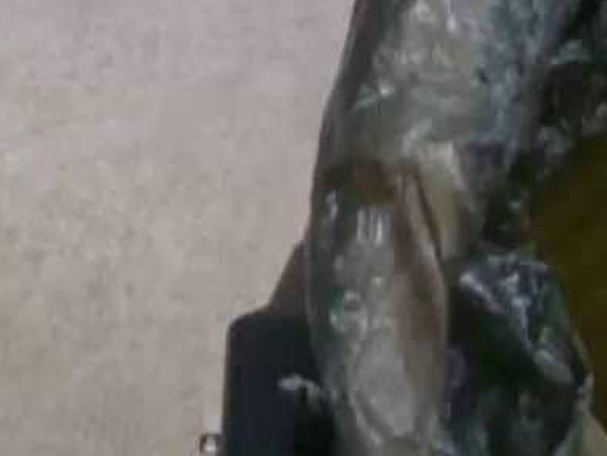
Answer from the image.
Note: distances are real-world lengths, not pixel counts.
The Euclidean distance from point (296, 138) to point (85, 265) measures 21 centimetres.
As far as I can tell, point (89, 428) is 47 centimetres from the camera.
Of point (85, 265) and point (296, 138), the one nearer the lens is point (85, 265).
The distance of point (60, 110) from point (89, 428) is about 27 centimetres.
